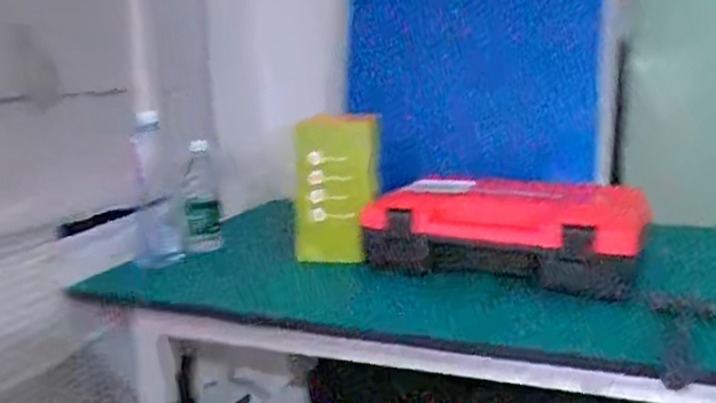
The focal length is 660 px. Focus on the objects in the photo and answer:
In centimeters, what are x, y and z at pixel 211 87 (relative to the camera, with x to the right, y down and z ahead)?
(-19.8, -15.4, 89.2)

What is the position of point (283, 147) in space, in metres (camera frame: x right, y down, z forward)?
(-0.124, -0.091, 1.102)

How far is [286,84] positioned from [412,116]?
0.707ft

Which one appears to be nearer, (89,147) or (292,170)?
(89,147)

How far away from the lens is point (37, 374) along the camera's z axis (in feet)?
3.015

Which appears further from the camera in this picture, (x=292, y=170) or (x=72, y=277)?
(x=292, y=170)

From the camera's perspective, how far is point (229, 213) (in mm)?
1236

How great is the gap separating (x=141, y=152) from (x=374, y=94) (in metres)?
0.379

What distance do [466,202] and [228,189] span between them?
458mm

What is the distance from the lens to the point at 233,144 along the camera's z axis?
107.5 cm

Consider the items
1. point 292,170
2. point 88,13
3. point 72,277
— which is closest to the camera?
point 88,13

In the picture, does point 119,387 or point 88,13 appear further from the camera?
point 119,387

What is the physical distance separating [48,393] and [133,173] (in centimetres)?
36.3

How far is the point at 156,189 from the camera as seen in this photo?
112.2 centimetres

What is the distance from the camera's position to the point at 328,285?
1.010 metres

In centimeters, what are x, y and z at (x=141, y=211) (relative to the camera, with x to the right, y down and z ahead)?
(-32.4, 1.5, 99.0)

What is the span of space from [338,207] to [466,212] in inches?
7.38

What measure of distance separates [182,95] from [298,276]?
32.3 centimetres

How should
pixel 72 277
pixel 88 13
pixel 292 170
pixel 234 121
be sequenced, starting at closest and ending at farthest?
pixel 88 13, pixel 72 277, pixel 234 121, pixel 292 170

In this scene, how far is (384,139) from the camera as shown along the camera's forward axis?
1.133 m

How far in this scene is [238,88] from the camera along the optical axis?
0.915m

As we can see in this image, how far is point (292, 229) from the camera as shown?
101.1 cm

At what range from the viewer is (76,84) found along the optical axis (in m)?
0.888
